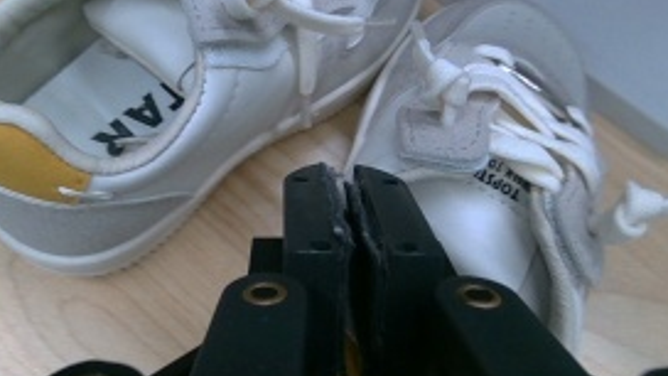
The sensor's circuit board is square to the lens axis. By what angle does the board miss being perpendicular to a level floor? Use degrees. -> 68
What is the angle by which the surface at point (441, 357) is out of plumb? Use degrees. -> 4
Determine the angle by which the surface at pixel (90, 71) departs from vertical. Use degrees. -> 81
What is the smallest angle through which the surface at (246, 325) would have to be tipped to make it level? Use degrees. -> 48
